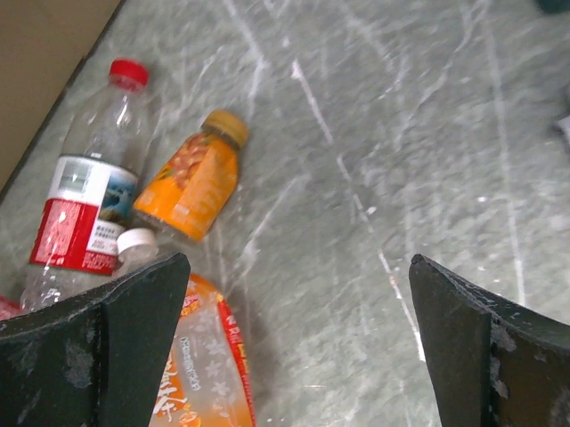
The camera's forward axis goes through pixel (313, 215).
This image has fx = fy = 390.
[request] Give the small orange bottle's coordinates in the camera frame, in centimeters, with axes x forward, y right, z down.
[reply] (30.2, -10.5, -0.9)
